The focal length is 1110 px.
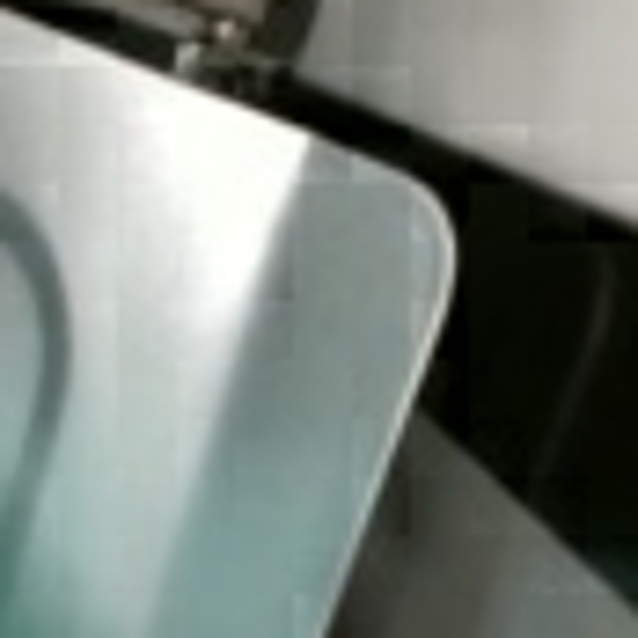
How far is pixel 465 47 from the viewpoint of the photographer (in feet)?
0.605

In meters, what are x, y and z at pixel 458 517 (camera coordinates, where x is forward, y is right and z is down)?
(0.177, 0.023, 0.032)

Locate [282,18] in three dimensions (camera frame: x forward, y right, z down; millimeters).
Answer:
(202, -6, -54)

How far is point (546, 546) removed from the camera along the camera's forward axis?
166 millimetres

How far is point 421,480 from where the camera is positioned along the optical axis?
0.598 feet

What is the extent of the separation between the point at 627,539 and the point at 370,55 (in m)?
0.094

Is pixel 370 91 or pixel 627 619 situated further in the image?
pixel 370 91

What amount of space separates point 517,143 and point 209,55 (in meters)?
0.053

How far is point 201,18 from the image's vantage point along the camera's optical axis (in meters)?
0.184

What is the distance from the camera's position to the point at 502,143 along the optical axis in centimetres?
17.5

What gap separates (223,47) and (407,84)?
0.031m

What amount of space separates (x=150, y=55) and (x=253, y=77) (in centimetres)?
1.8

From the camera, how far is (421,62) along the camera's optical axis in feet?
0.620

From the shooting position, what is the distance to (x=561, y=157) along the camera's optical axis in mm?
168

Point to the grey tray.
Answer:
(216, 348)

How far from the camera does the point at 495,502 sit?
0.567 ft
